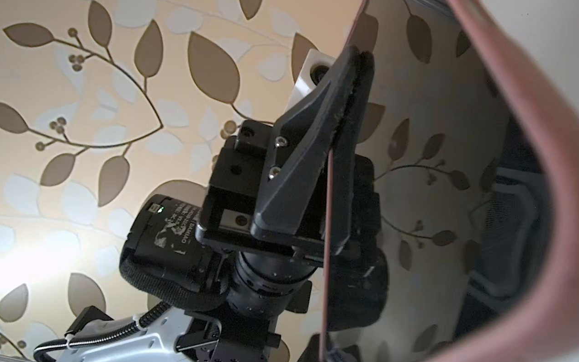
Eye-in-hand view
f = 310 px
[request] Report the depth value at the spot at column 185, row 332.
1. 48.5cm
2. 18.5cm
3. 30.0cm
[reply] 3
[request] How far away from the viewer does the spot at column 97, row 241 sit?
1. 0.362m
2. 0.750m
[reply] 2
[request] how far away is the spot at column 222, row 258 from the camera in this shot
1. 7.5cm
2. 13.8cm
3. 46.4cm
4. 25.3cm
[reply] 4
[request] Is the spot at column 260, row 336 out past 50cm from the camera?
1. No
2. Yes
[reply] 1
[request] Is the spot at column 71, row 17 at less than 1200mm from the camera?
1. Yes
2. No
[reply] 1
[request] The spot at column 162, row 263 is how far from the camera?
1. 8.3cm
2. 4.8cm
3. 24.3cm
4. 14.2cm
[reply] 3
